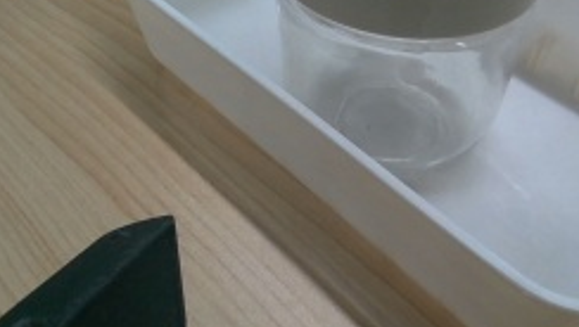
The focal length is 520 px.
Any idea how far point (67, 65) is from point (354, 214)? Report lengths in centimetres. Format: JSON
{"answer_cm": 16.0}
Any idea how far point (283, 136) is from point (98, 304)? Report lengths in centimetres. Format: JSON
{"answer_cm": 10.5}
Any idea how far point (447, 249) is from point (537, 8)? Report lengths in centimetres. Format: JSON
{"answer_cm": 14.6}
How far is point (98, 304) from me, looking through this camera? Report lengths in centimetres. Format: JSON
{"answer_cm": 6.9}
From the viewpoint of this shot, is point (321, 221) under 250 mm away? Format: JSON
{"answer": true}
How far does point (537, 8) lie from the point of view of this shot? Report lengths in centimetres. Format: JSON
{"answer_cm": 21.7}
